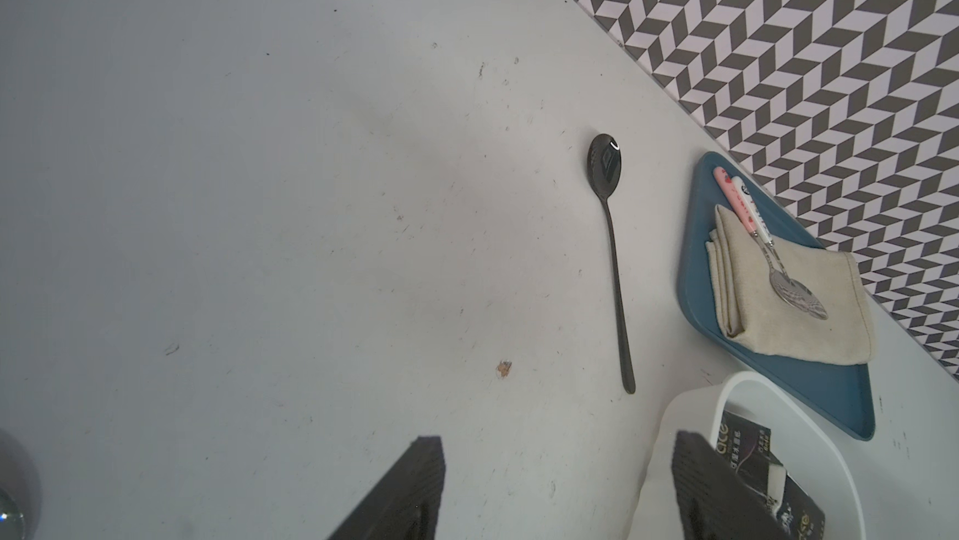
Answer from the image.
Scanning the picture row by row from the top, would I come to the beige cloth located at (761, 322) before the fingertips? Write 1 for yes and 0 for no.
1.
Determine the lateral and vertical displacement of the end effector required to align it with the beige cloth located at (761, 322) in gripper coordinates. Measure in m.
In the tool frame, pointing the fingers straight at the beige cloth located at (761, 322) calls for a shift of 0.221 metres right and 0.152 metres down.
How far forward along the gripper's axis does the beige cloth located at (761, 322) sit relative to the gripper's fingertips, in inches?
The approach depth from the fingertips to the beige cloth located at (761, 322) is about 8.7 inches.
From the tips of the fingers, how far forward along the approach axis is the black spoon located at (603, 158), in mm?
Ignoring sideways offset, the black spoon located at (603, 158) is ahead of the fingertips along the gripper's axis by 275 millimetres.
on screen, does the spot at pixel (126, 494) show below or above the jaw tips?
The spot at pixel (126, 494) appears below the jaw tips in the photo.
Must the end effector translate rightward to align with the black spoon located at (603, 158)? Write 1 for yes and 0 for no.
1
